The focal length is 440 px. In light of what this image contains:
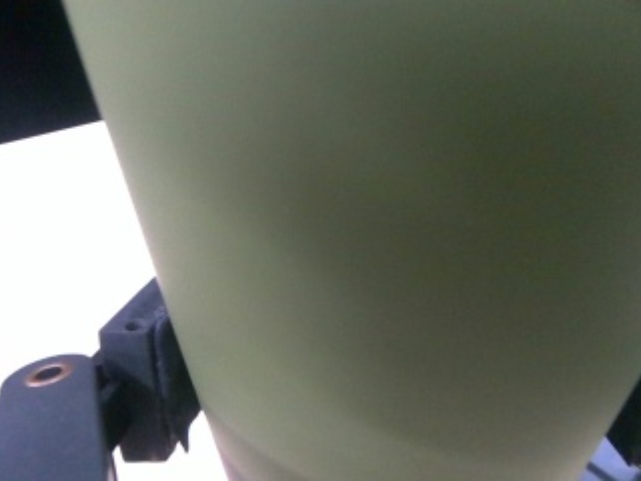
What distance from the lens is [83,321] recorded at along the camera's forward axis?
249mm

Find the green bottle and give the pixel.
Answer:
(419, 219)

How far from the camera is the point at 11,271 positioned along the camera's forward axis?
284mm

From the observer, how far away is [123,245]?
306mm

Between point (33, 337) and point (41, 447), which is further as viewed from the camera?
point (33, 337)

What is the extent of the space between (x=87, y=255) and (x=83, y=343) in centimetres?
8.1

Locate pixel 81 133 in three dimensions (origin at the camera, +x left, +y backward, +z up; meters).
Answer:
(0.246, -0.459, 0.111)

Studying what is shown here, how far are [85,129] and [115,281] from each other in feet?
0.883

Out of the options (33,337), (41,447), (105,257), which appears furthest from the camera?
(105,257)

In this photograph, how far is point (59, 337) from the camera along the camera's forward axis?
23.9 cm

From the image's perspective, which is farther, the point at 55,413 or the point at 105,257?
the point at 105,257

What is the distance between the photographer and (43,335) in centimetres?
24.0

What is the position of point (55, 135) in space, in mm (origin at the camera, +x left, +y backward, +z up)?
(270, -455, 107)

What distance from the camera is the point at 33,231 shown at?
0.319m

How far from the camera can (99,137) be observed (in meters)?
0.452

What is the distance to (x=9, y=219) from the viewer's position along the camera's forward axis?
0.332 meters

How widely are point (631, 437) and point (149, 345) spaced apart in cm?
8.1

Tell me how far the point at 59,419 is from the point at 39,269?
0.891ft
